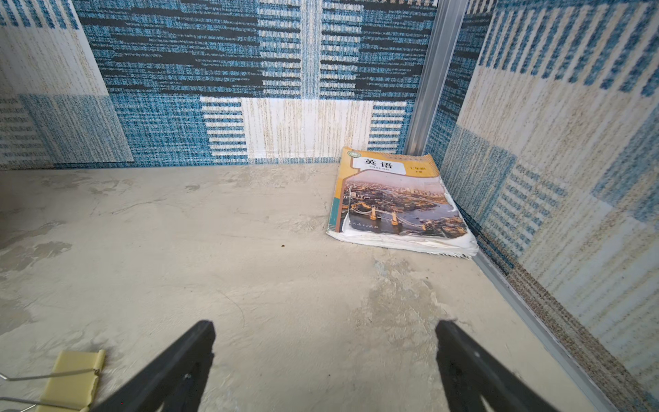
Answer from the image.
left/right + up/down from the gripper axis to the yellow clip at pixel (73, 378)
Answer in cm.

18.2 centimeters to the left and 9.1 centimeters down.

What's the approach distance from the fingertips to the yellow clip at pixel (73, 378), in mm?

~33 millimeters.

